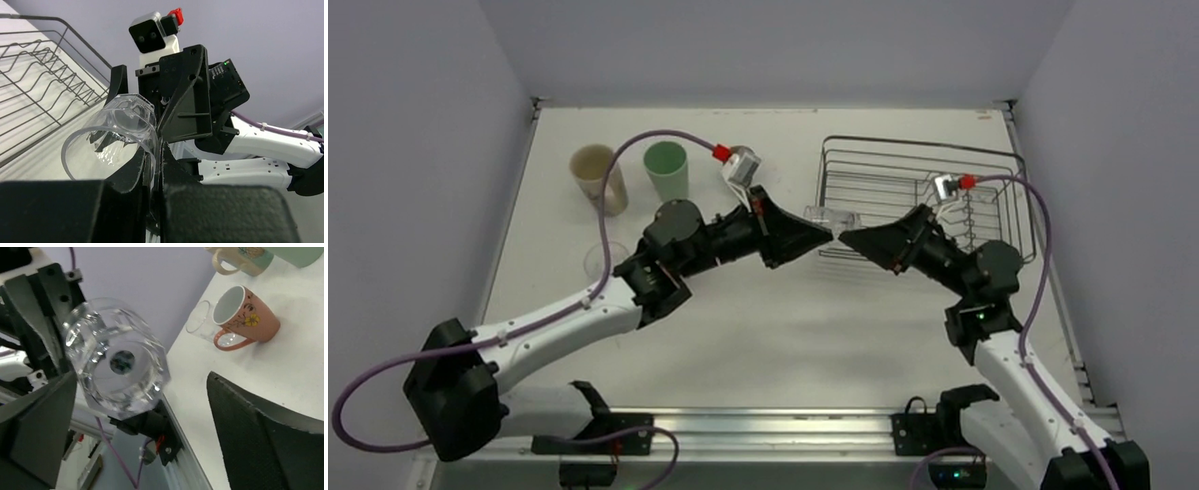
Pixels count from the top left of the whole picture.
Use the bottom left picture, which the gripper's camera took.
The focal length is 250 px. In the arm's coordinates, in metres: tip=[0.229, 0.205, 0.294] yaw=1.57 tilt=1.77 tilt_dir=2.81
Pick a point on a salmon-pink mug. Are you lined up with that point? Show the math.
Salmon-pink mug: pixel (244, 314)
Where the gripper would land if lowered vertically: (140, 371)
Offset right in the picture ≈ 0.029 m
Offset up in the picture ≈ 0.262 m
Picture right, in the arm's axes = (cos(yaw), sin(yaw)) = (cos(1.57), sin(1.57)) = (0.001, 1.000)
Picture up, in the arm's axes = (-sin(yaw), cos(yaw)) = (-1.000, 0.001)
Move = offset right × picture right + offset up × picture up = 0.029 × (0.001, 1.000) + 0.262 × (-1.000, 0.001) = (-0.262, 0.029) m
Goal = tip + move = (0.229, 0.205) + (-0.262, 0.029) = (-0.033, 0.234) m
Length of the move = √((-0.262)² + 0.029²) = 0.264 m
Lined up (within 0.02 m)? 0.264 ≥ 0.02, so no
